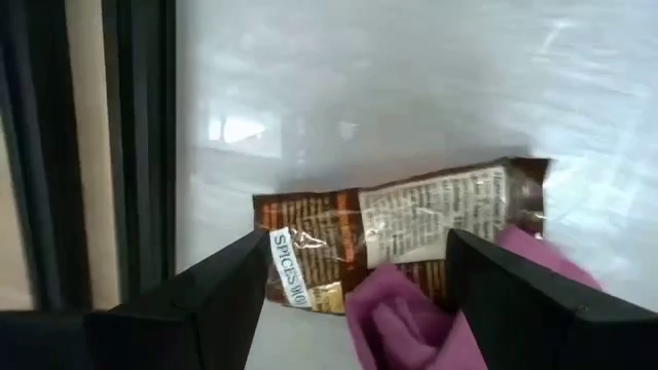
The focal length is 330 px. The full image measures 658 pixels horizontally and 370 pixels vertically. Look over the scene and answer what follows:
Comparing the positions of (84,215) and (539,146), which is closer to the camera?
(539,146)

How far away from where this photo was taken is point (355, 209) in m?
0.149

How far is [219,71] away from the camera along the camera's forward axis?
0.525 ft

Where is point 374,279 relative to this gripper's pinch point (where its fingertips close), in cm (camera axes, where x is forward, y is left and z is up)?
(3.7, -0.9, -2.1)

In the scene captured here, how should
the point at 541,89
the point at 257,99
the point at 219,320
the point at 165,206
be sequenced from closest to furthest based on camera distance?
the point at 219,320, the point at 541,89, the point at 257,99, the point at 165,206

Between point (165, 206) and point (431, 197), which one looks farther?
point (165, 206)

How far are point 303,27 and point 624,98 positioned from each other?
0.137 meters

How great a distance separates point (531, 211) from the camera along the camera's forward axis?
0.477ft

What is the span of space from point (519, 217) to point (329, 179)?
8.8cm

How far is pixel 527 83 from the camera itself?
0.458 feet

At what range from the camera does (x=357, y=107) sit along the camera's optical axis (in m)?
0.154

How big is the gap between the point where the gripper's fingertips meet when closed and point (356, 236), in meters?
0.040

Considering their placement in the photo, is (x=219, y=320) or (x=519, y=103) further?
(x=519, y=103)

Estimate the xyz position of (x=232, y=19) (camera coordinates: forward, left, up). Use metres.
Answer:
(0.151, 0.045, 0.078)

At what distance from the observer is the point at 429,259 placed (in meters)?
0.142

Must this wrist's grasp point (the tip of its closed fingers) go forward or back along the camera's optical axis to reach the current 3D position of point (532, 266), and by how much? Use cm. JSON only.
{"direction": "back", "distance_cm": 3.3}

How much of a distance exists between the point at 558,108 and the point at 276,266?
142 mm

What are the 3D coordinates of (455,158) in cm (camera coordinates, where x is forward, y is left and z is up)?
(15.3, -5.7, 1.4)

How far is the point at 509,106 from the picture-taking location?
143 mm

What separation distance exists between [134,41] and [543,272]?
0.183m

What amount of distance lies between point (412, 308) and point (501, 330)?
66 mm

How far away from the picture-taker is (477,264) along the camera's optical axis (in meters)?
0.086

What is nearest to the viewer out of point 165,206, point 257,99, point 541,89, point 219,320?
point 219,320

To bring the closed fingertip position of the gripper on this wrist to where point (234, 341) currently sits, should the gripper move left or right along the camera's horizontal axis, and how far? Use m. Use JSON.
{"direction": "left", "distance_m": 0.032}

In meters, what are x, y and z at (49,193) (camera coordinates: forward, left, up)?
(0.161, 0.138, -0.003)

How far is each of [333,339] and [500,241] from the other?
115mm

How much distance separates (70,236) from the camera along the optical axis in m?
0.182
